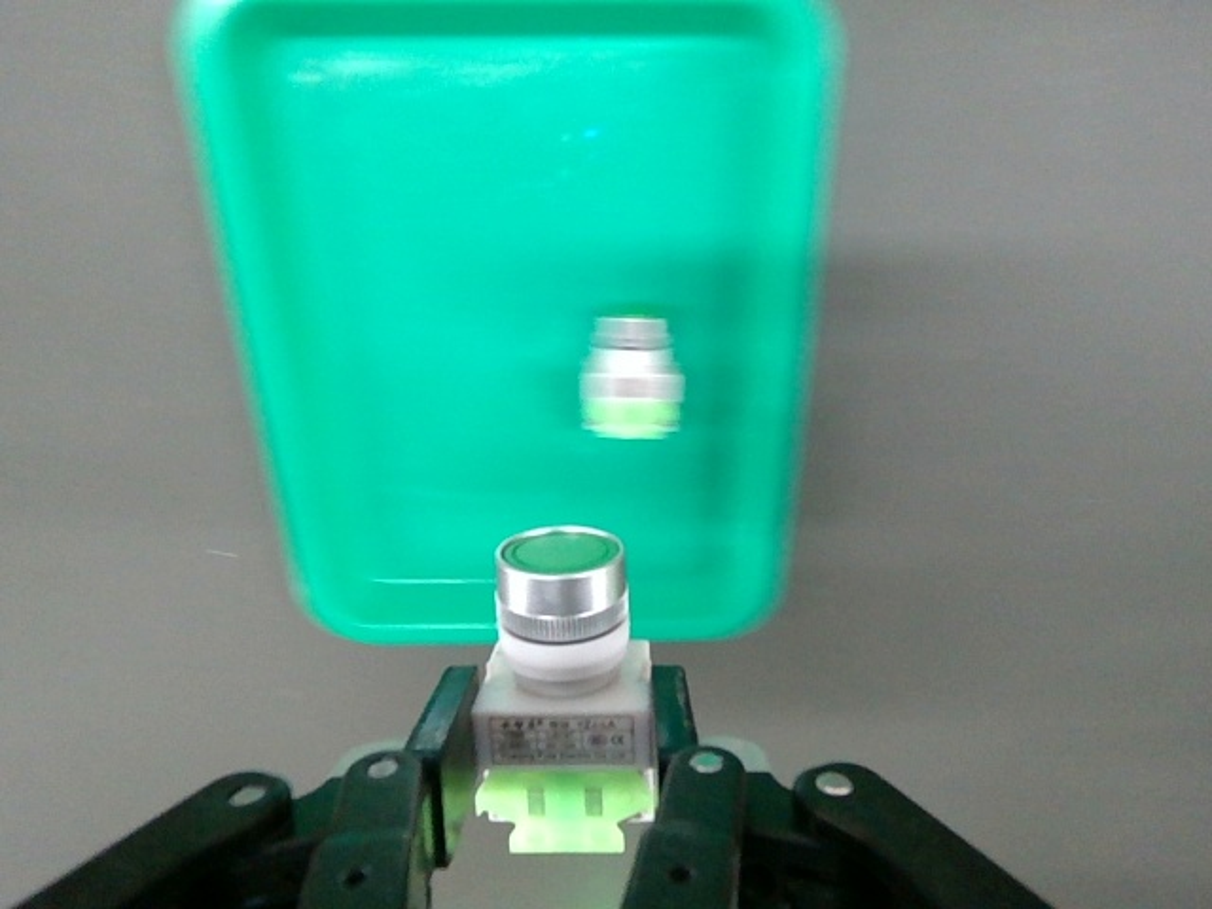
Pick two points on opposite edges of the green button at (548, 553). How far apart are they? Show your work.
Actual size ≈ 2.4 cm
Edge pixels: (504, 557), (619, 547)
Size in pixels = sqrt((619 - 504)^2 + (557 - 547)^2) = 115 px
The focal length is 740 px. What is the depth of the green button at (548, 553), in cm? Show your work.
Distance from the camera = focal length * actual size / size in pixels = 740 * 2.4 / 115 = 15.4 cm
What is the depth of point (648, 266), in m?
0.361
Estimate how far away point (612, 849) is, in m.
0.146
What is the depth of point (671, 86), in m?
0.326
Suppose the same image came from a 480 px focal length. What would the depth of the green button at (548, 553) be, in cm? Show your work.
Distance from the camera = focal length * actual size / size in pixels = 480 * 2.4 / 115 = 10.0 cm
